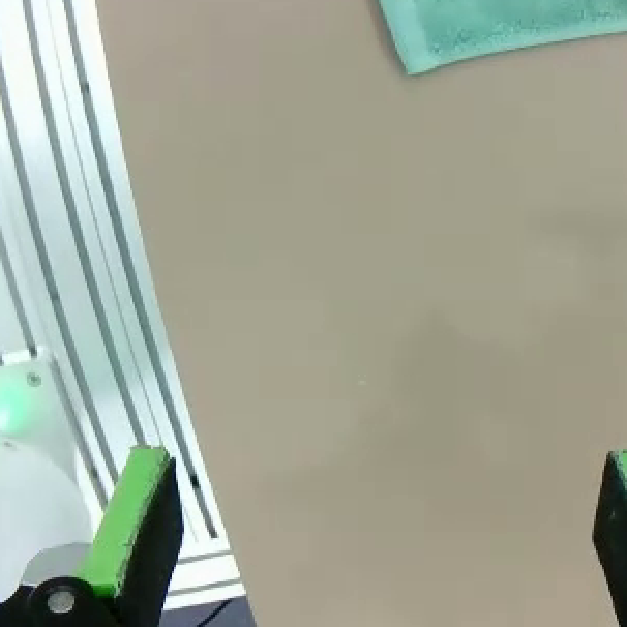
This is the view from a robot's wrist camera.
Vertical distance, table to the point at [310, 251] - 0.0 cm
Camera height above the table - 38.7 cm
